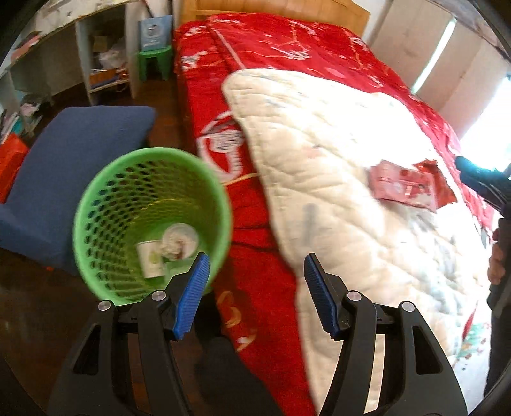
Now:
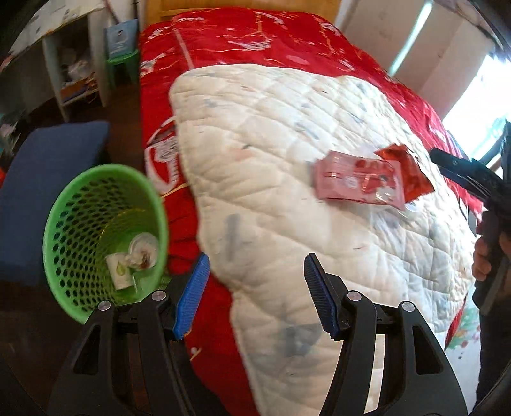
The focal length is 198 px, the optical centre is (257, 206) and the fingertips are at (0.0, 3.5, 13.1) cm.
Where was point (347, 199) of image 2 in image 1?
[396, 201]
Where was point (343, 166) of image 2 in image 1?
[392, 173]
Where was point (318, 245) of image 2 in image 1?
[377, 236]
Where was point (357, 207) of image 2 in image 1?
[400, 209]
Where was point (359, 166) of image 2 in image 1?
[403, 175]
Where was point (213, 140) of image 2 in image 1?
[286, 136]
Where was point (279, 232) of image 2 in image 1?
[349, 222]
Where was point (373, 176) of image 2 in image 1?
[413, 184]
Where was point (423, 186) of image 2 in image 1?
[449, 196]
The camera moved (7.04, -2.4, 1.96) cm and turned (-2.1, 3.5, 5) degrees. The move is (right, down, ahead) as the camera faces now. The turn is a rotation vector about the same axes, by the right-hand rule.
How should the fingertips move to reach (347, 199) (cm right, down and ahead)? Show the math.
Same point in image 1: (396, 201)
Lens distortion: too large to triangulate
Depth by eye: about 21.7 cm
Right of the camera: about 10.7 cm
Down from the camera: about -0.9 cm
From the fingertips = (right, down, depth) - fingertips = (10.7, -0.9, 21.7) - (0.0, 3.5, 13.1) = (10.7, -4.4, 8.6) cm
Between the fingers? no
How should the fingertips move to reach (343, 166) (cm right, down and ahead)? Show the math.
Same point in image 1: (392, 173)
Lens distortion: too large to triangulate
Depth by eye: about 22.9 cm
Right of the camera: about 10.9 cm
Down from the camera: about -5.0 cm
From the fingertips = (right, down, depth) - fingertips = (10.9, -5.0, 22.9) - (0.0, 3.5, 13.1) = (10.9, -8.5, 9.8) cm
Between the fingers? no
